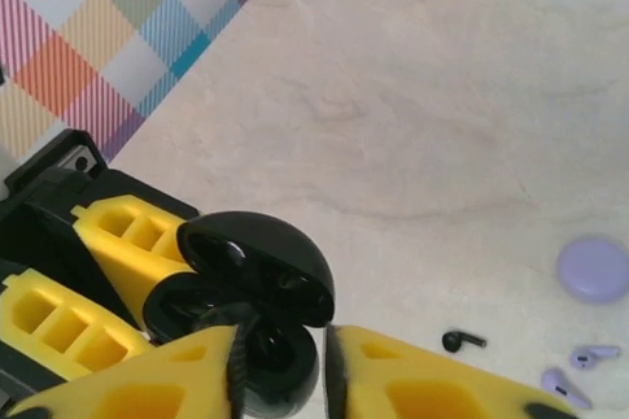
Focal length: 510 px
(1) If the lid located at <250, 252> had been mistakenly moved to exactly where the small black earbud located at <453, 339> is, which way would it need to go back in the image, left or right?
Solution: Left.
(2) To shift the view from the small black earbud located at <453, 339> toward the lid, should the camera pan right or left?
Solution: Left.
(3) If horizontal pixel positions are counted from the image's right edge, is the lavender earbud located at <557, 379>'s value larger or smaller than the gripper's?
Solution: Smaller.
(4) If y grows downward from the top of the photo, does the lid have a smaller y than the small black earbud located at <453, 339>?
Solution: Yes.
